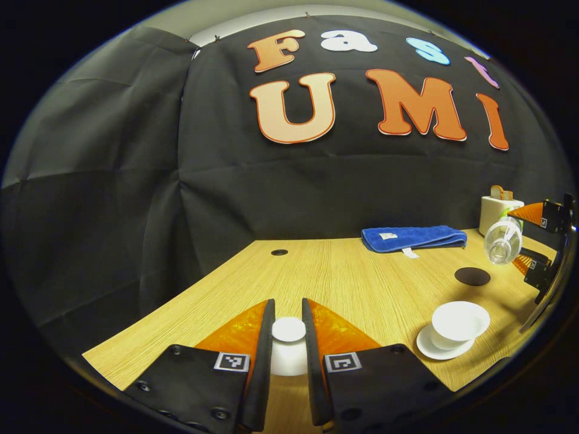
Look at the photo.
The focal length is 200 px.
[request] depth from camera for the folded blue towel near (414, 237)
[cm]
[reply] 54.3
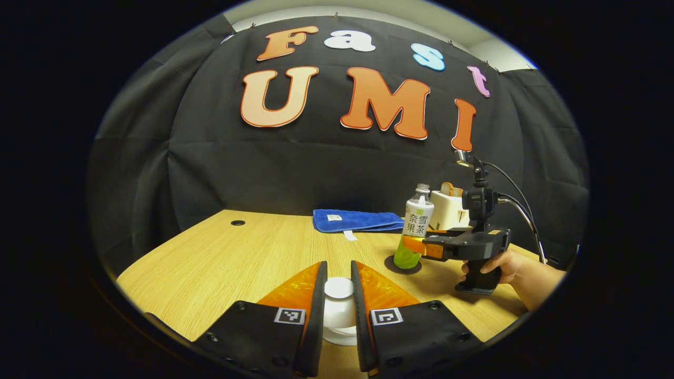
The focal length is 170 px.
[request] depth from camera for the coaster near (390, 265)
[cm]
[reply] 37.1
